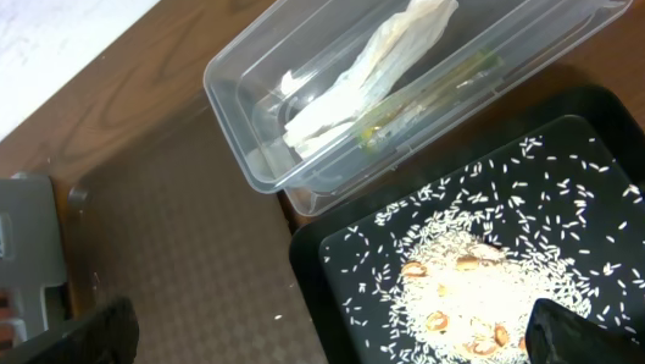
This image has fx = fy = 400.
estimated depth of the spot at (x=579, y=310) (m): 0.28
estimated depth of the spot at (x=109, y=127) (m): 0.53
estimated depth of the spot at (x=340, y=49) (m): 0.38
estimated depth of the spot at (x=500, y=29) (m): 0.27
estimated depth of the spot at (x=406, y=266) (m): 0.33
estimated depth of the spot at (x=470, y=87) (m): 0.32
